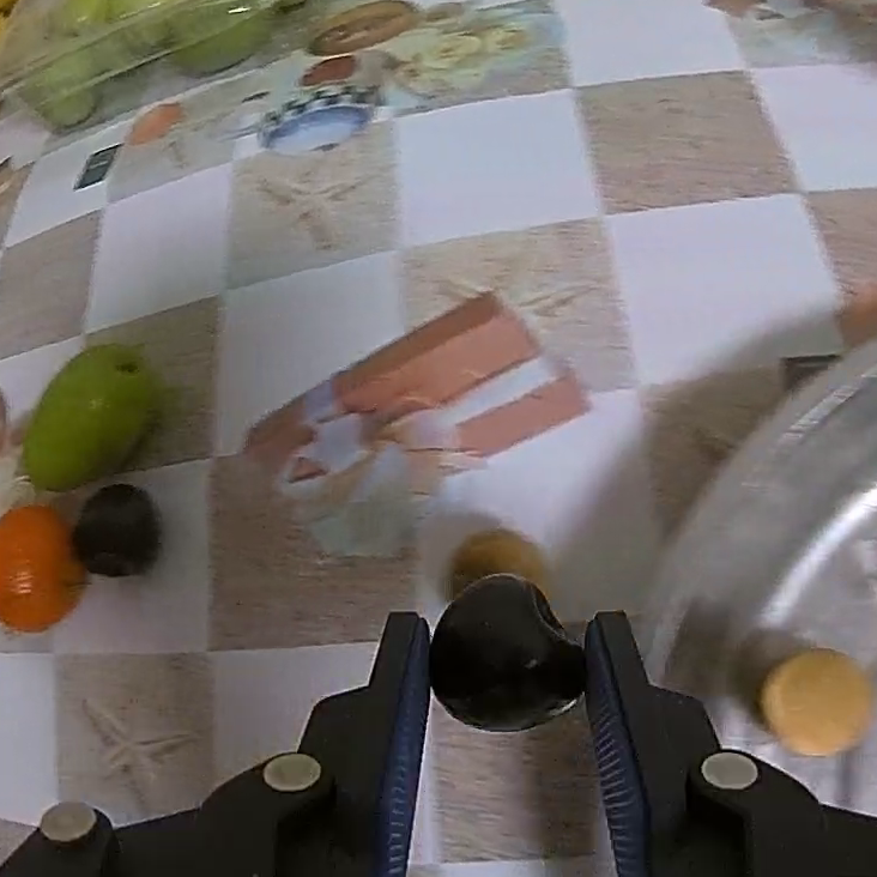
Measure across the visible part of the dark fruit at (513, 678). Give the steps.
True span ≈ 2.6 cm
Edges: (456, 597), (545, 722)
Span in pixels = √((545 − 456)² + (722 − 597)²) = 153 px
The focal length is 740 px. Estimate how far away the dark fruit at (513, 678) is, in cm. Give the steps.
Distance from the camera = focal length × true span / span in pixels = 740 × 2.6 / 153 = 12.6 cm
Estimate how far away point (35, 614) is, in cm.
18.7
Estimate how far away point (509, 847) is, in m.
0.17
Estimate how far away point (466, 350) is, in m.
0.21
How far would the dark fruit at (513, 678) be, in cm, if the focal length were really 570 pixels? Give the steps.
Distance from the camera = focal length × true span / span in pixels = 570 × 2.6 / 153 = 9.7 cm
